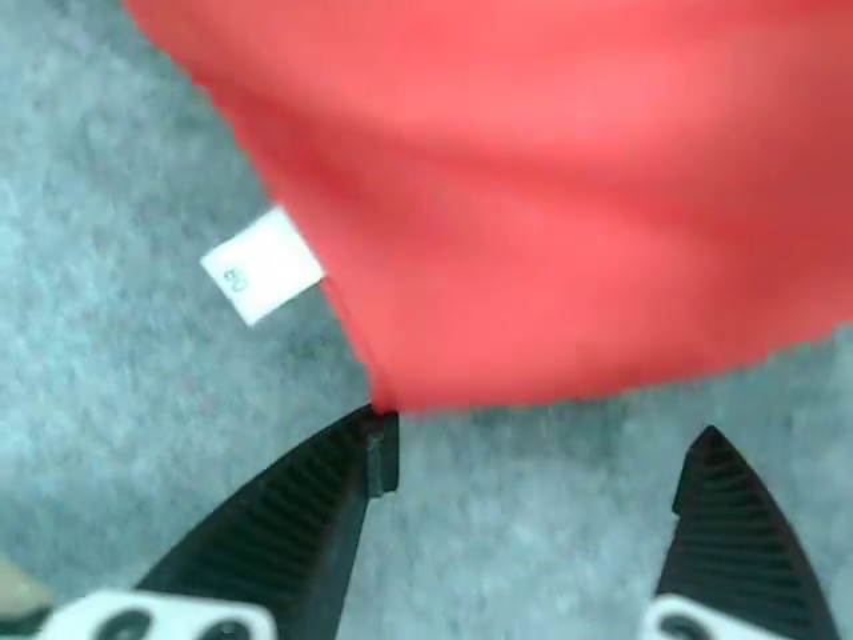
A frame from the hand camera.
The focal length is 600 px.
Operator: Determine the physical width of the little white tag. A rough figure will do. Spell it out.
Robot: Two centimetres
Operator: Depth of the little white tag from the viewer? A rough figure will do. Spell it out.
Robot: Thirteen centimetres
